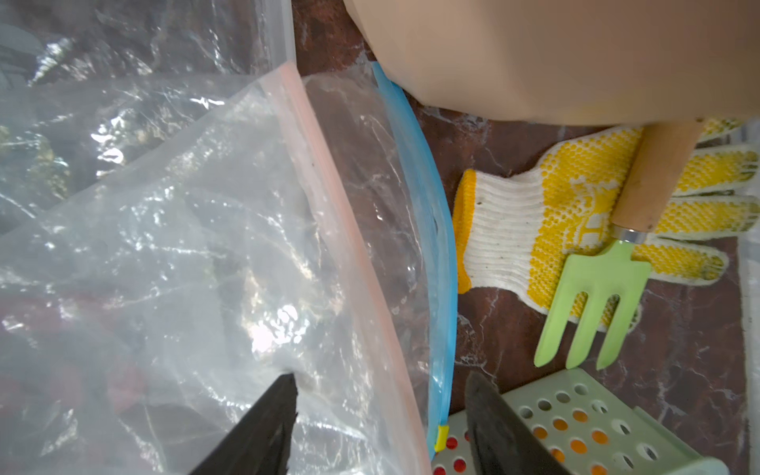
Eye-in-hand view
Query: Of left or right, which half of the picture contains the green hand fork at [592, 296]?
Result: Right.
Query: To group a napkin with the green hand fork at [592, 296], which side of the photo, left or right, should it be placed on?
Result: Right.
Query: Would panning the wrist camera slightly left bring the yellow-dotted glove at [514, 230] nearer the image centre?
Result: No.
